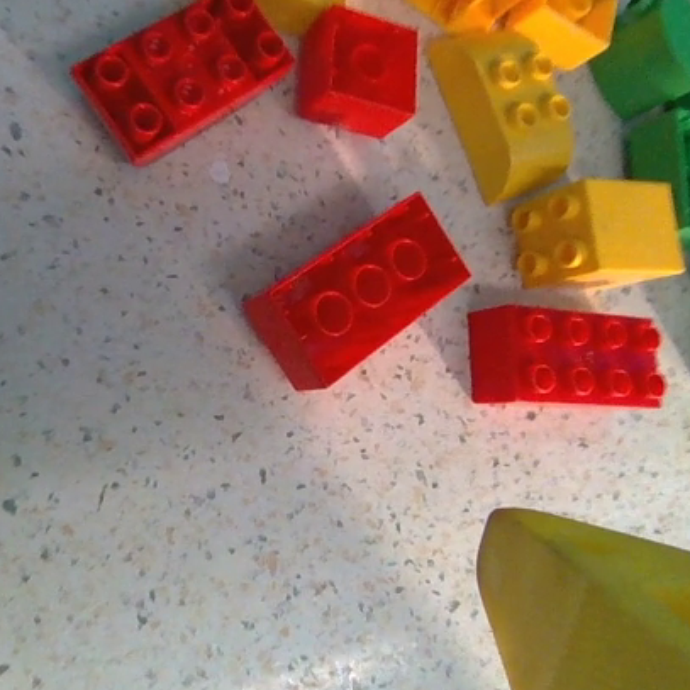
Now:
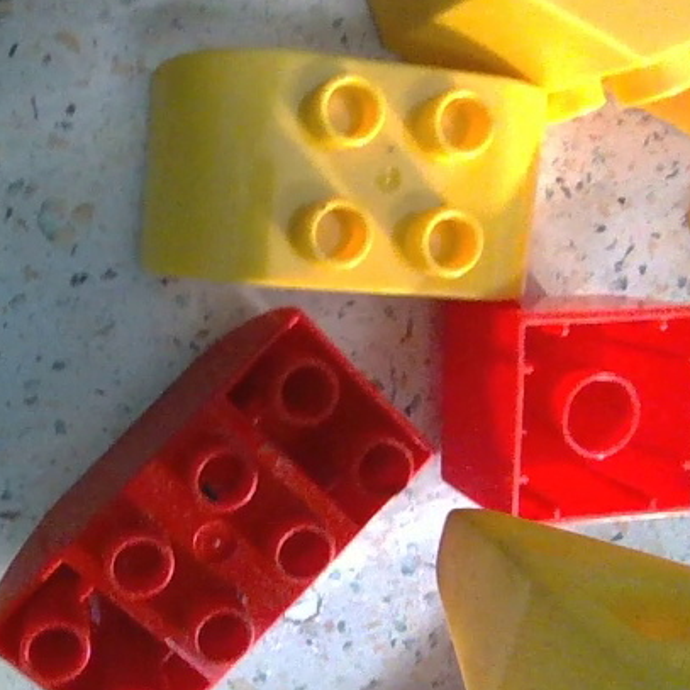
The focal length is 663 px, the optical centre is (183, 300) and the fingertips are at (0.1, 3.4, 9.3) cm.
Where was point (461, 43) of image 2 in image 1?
out of view
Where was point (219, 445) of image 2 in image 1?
[199, 8]
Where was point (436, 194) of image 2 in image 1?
out of view
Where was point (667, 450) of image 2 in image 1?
[401, 87]
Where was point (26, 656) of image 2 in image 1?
[99, 64]
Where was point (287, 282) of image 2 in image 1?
out of view
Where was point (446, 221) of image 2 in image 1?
out of view
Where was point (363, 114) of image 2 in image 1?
out of view
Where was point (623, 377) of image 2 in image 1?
[379, 50]
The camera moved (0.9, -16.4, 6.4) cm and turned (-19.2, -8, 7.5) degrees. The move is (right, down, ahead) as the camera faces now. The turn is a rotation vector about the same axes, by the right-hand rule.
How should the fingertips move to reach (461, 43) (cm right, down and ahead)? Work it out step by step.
Match in image 1: out of view, so can't triangulate
Depth by eye ≈ 9.5 cm
Right of the camera = (x - centre x) · depth / focal length = (461 - 183) · 9.5 / 663 = 4.0 cm
Down from the camera = (y - centre y) · depth / focal length = (43 - 300) · 9.5 / 663 = -3.7 cm
From the fingertips = (right, down, depth) - fingertips = (4.0, -3.7, 9.5) - (0.1, 3.4, 9.3) = (3.9, -7.1, 0.2) cm
Between the fingers? no
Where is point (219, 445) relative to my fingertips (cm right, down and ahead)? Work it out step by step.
Match in image 1: (199, 8)
Lens distortion: small
Without the rotation = (199, 8) rotated by (19.2, 8, -7.5) degrees = (243, -329)
Shift in y = -329 - 445 = -774 px
Pixels from centre = -329 - 300 = -629 px
Depth = (focal length · move down - pixels from centre · move ahead) / shift = (663 · (-16.4) - (-629) · 6.4) / (-774) = (-10873.2 - (-4025.6)) / (-774) = -6847.6 / (-774) = 8.8 cm
Right of the camera = (x - centre x) · depth / focal length = (219 - 183) · 8.8 / 663 = 0.5 cm
Down from the camera = (y - centre y) · depth / focal length = (445 - 300) · 8.8 / 663 = 1.9 cm
From the fingertips = (right, down, depth) - fingertips = (0.5, 1.9, 8.8) - (0.1, 3.4, 9.3) = (0.4, -1.5, -0.5) cm
Between the fingers? maybe
